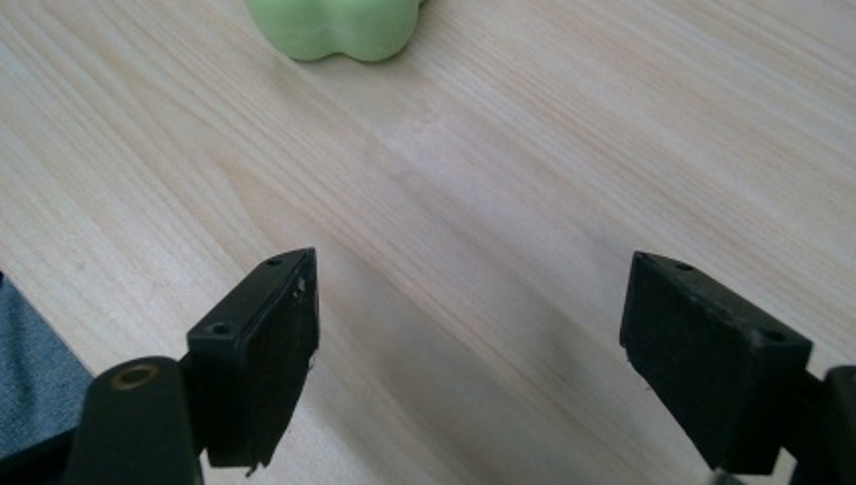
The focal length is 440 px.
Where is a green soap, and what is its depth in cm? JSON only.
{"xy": [338, 25], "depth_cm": 13.0}
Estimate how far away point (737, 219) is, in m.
0.135
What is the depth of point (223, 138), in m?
0.144
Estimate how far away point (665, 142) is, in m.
0.141
